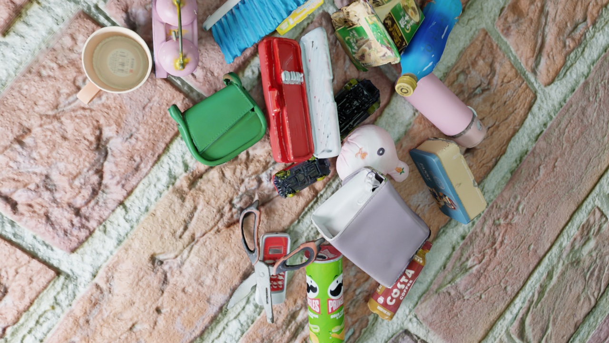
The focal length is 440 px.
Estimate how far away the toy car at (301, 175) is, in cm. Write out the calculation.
Opposite edges: (276, 188), (329, 161)
True span parallel to the image plane ~ 10.6 cm
Span in pixels = sqrt((329 - 276)**2 + (188 - 161)**2) = 59 px
Depth = focal length * true span / span in pixels = 440 * 10.6 / 59 = 79.1 cm
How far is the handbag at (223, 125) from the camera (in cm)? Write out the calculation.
Opposite edges: (185, 143), (256, 102)
True span parallel to the image plane ~ 12.9 cm
Span in pixels = sqrt((256 - 185)**2 + (143 - 102)**2) = 82 px
Depth = focal length * true span / span in pixels = 440 * 12.9 / 82 = 69.2 cm
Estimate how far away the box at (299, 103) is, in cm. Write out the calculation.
Opposite edges: (282, 37), (299, 162)
True span parallel to the image plane ~ 19.7 cm
Span in pixels = sqrt((299 - 282)**2 + (162 - 37)**2) = 126 px
Depth = focal length * true span / span in pixels = 440 * 19.7 / 126 = 68.8 cm
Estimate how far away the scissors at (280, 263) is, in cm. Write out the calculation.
Opposite edges: (322, 237), (271, 323)
True span parallel to the image plane ~ 17.4 cm
Span in pixels = sqrt((322 - 271)**2 + (323 - 237)**2) = 100 px
Depth = focal length * true span / span in pixels = 440 * 17.4 / 100 = 76.6 cm
